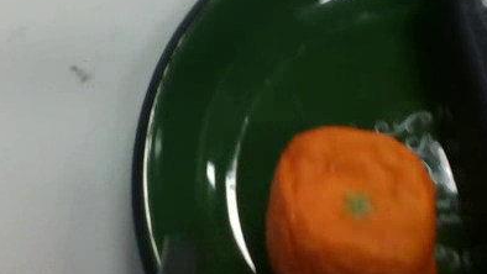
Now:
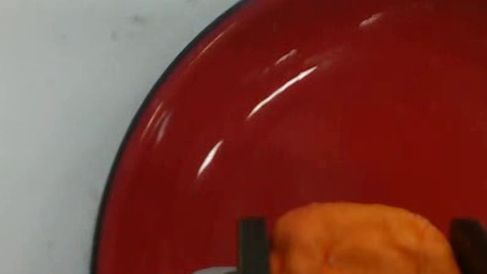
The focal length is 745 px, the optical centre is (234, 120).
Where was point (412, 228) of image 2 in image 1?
moved
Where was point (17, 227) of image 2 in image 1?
out of view
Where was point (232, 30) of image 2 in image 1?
out of view
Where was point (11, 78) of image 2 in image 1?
out of view
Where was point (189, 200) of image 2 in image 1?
out of view
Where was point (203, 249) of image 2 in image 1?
out of view
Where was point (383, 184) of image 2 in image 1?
out of view
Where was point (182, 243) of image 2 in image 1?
out of view
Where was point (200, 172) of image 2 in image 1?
out of view
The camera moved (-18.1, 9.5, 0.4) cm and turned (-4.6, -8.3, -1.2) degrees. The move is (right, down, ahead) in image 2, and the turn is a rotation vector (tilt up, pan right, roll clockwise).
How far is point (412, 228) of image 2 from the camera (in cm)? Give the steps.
Match in image 1: it moved, so can't triangulate
Depth by eye: about 17.0 cm
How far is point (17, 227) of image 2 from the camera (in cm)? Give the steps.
Match in image 1: out of view, so can't triangulate
Depth by eye: about 32.1 cm
